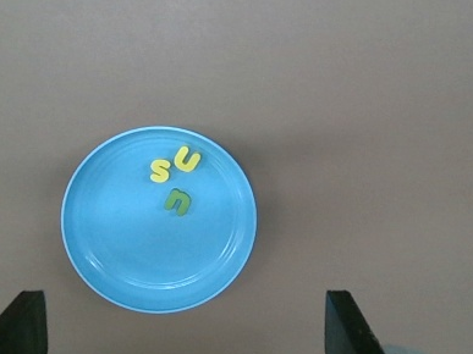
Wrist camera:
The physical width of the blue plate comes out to 197 mm.
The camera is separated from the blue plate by 503 mm.
